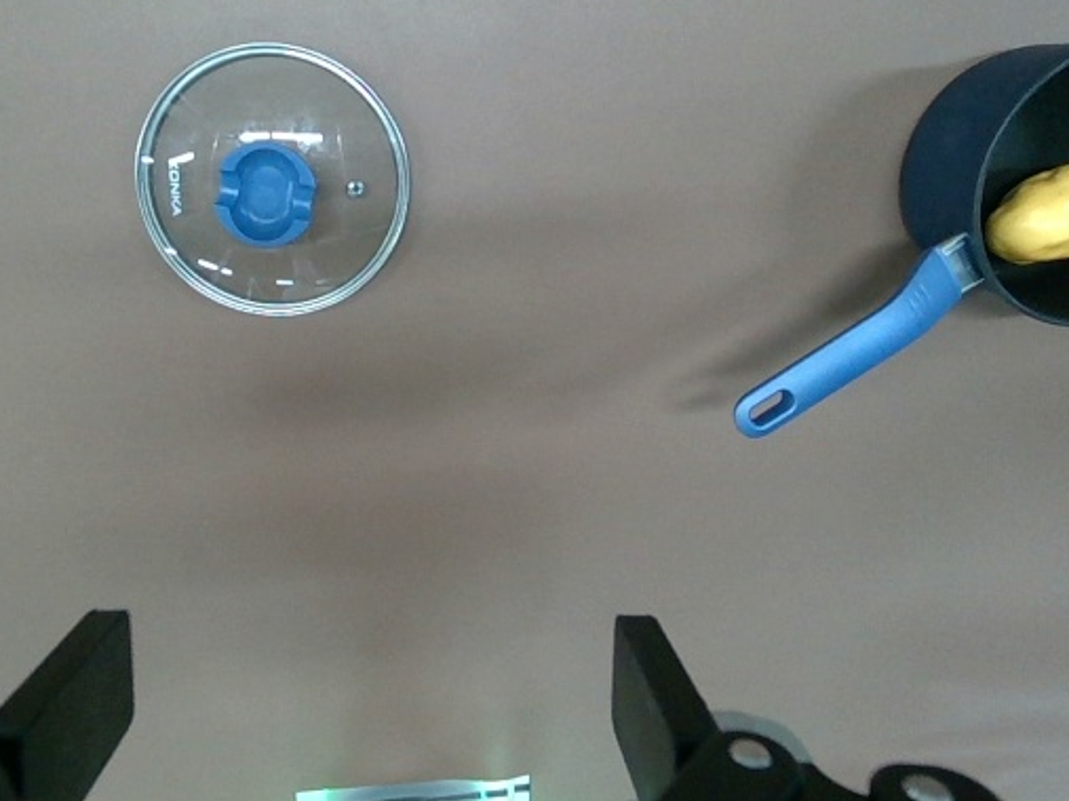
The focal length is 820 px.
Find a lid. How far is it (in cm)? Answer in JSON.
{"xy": [273, 176], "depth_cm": 47.4}
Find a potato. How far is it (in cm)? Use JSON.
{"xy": [1044, 211], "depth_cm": 47.9}
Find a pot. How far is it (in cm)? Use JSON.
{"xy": [960, 163], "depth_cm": 48.1}
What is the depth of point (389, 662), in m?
0.633
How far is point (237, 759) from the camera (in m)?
0.654
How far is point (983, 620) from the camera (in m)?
0.654
